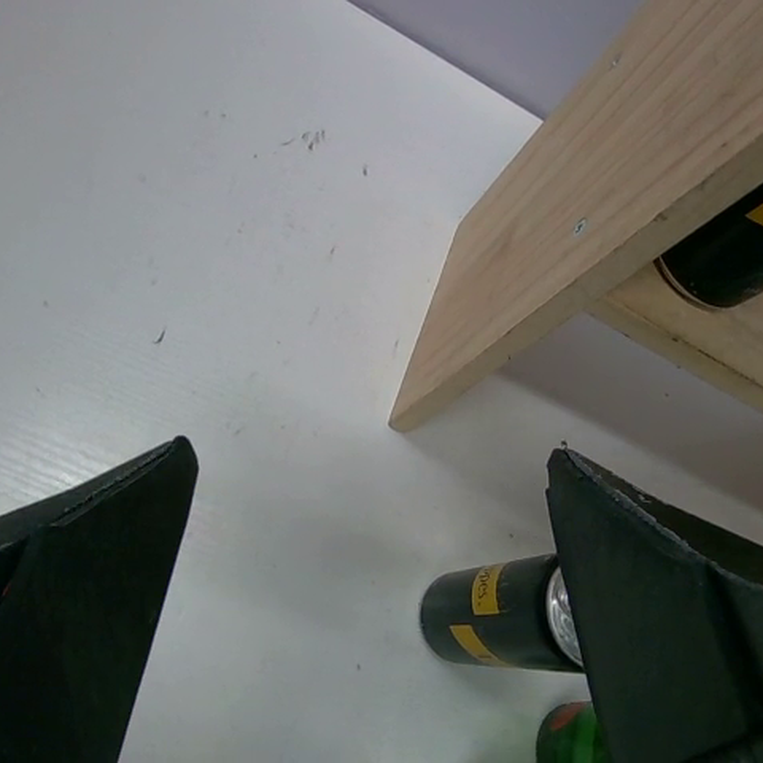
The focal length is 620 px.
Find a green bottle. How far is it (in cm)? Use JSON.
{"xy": [571, 738], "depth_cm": 37.6}
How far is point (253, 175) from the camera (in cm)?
46.9
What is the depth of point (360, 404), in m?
0.438
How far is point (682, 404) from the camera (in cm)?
56.0
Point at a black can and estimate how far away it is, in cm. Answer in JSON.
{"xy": [499, 615], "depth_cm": 31.2}
